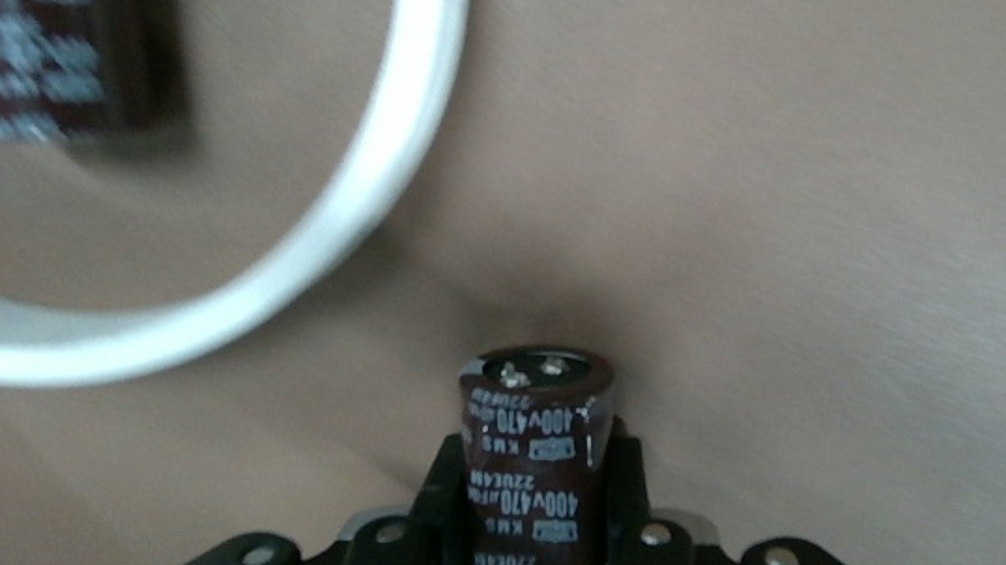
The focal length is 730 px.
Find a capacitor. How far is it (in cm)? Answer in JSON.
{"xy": [535, 494], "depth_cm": 12.8}
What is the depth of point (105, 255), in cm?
15.4
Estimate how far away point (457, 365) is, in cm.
15.8
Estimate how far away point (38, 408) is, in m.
0.160
